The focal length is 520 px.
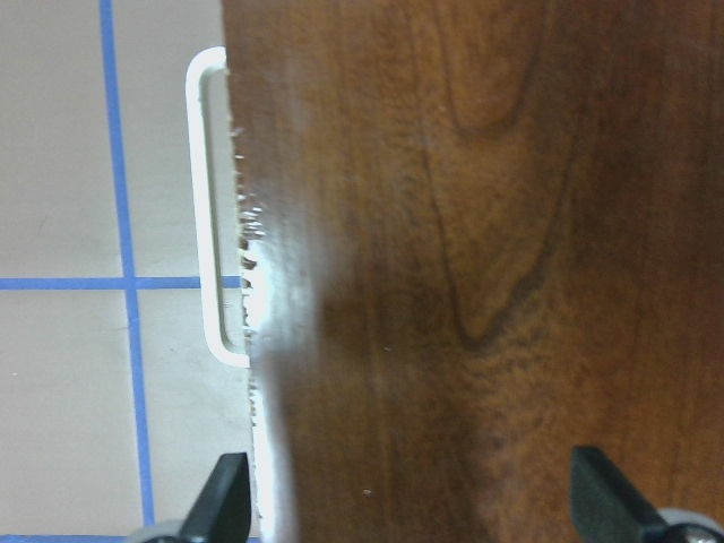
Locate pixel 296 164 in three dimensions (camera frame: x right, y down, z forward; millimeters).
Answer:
(-30, -47, 228)

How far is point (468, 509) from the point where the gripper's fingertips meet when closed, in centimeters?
11.4

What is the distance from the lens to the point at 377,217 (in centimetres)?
23.2

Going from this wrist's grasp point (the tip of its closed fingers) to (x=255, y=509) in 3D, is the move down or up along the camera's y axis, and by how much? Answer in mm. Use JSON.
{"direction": "down", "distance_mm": 63}

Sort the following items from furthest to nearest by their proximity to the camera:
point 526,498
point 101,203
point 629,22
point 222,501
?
1. point 101,203
2. point 526,498
3. point 629,22
4. point 222,501

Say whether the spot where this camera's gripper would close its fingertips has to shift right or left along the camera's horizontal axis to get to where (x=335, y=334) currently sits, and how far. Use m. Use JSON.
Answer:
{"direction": "left", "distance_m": 0.026}

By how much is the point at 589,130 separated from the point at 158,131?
332 millimetres

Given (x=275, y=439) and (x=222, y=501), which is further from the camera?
(x=275, y=439)

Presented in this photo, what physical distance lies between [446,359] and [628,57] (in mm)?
151

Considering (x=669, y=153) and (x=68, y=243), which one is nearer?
(x=669, y=153)

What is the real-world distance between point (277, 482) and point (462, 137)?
18.1cm

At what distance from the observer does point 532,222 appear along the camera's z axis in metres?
0.231

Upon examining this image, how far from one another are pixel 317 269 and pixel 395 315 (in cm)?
4.1

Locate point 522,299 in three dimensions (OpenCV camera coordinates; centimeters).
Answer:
(7.1, 1.2, 23.6)

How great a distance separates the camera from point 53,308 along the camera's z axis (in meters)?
0.445

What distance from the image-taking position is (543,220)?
0.231m

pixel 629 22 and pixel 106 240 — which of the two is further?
pixel 106 240

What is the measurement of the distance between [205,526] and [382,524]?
164 mm

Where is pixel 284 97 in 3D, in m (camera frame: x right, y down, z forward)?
(-0.034, -0.075, 0.224)

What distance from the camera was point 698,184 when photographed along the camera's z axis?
22.8cm

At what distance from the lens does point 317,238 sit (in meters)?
0.233

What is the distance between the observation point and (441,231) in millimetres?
232

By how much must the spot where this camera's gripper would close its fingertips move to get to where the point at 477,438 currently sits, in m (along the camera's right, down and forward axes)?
(0.041, 0.020, 0.086)

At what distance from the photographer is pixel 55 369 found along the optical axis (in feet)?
1.488

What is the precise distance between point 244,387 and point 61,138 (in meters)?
0.254

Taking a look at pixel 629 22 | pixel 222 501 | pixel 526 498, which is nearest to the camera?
pixel 222 501

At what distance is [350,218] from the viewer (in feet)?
0.761
